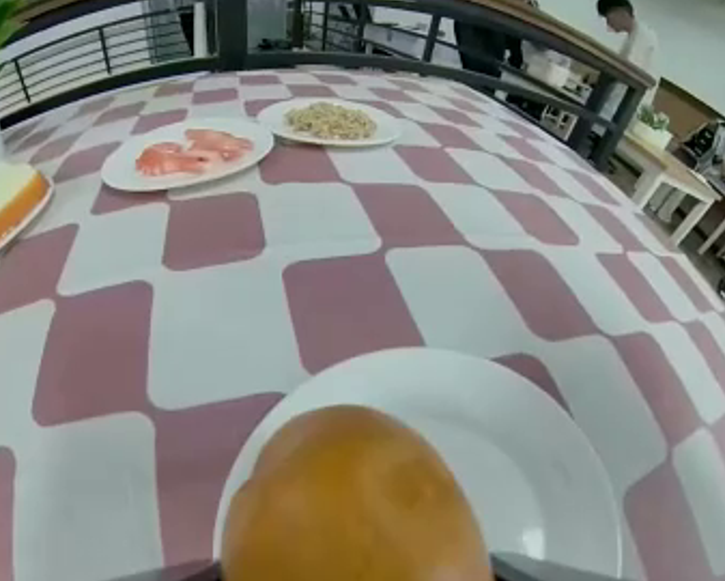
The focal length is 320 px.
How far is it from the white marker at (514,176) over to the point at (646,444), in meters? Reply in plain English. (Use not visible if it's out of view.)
not visible

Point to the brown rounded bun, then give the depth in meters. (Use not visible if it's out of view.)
(358,575), 0.052 m

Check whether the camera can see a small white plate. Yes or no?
yes

